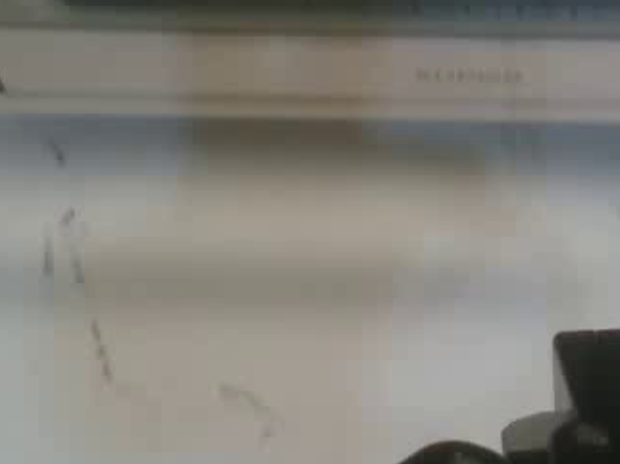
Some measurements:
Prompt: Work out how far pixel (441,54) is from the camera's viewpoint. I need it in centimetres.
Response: About 44.4 cm.

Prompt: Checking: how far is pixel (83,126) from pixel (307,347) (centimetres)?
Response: About 14.2 cm.

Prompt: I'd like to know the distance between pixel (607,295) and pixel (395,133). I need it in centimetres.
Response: Estimated: 11.5 cm.

